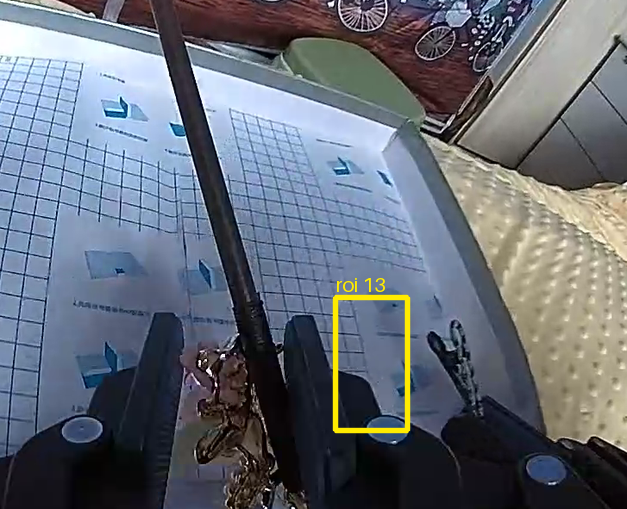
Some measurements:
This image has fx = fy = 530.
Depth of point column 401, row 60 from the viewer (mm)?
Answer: 981 millimeters
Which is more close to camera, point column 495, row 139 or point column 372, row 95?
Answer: point column 372, row 95
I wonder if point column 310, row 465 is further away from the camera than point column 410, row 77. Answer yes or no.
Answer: no
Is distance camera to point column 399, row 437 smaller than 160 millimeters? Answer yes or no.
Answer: yes
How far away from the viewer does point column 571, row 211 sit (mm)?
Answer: 637 millimeters
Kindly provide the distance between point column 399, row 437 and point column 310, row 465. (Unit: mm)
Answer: 15 millimeters
